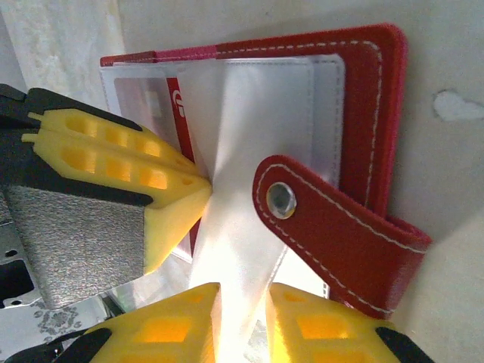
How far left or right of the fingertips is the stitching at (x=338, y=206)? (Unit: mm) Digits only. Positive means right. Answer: 21
